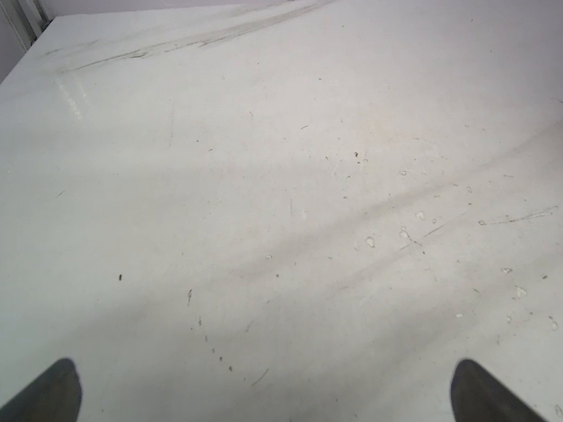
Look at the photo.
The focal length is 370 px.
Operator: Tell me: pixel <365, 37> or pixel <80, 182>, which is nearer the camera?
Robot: pixel <80, 182>
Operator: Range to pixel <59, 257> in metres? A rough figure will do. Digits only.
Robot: 0.21
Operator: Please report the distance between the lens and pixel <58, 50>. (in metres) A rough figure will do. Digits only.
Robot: 0.34
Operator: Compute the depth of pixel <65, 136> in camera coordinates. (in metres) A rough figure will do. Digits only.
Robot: 0.26
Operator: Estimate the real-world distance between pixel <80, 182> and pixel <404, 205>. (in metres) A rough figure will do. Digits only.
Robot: 0.20
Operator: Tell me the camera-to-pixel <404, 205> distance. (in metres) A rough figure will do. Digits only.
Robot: 0.21
